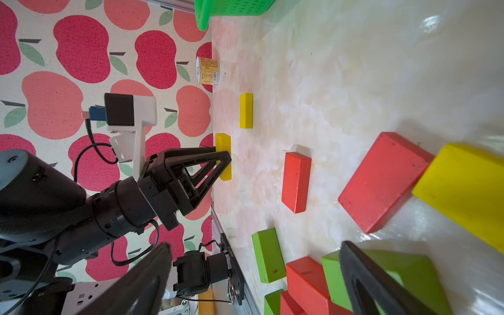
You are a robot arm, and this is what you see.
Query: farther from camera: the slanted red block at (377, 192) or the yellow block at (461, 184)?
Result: The slanted red block is further.
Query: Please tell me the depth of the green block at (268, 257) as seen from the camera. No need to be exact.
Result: Approximately 0.25m.
